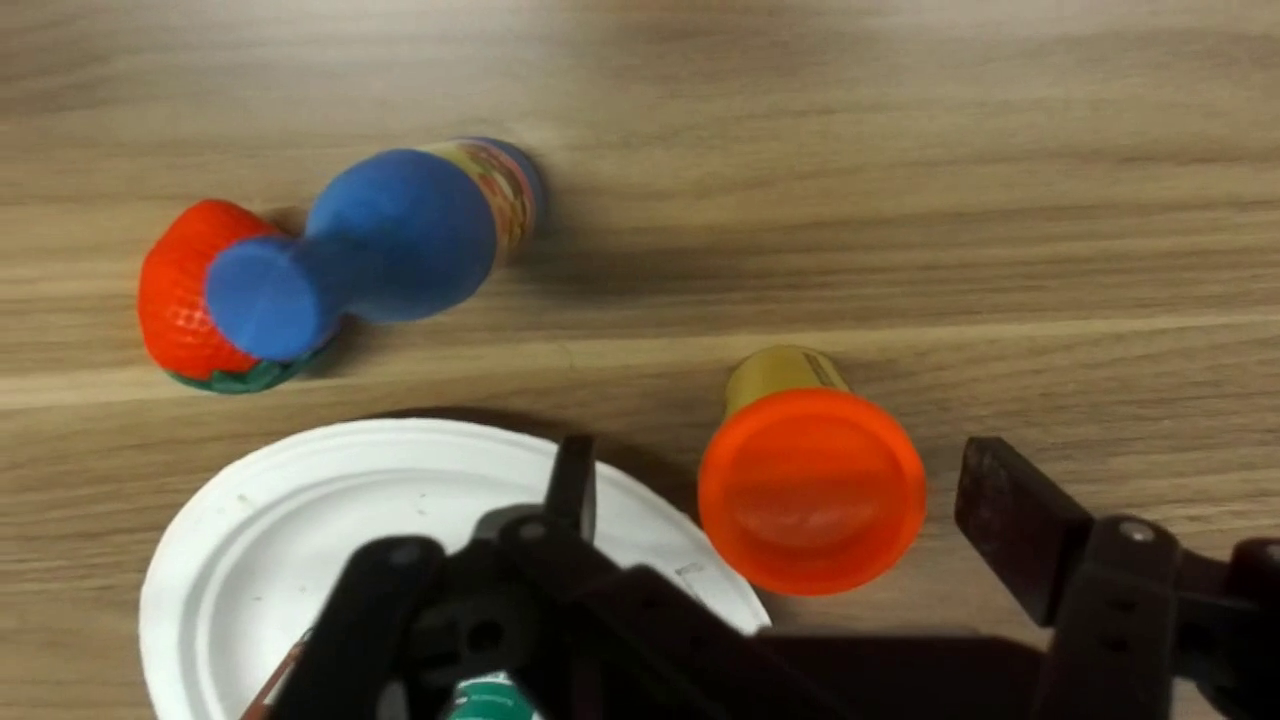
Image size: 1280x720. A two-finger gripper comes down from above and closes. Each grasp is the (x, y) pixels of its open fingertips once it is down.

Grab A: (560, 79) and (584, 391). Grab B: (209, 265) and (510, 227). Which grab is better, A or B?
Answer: B

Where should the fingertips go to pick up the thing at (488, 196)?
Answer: [[319, 63], [421, 427]]

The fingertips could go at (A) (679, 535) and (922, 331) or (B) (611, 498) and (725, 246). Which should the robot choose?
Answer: A

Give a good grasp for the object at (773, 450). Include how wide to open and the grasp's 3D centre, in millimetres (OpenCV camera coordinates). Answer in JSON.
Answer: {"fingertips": [[660, 472], [937, 409]], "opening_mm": 73, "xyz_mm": [40, 20, 192]}

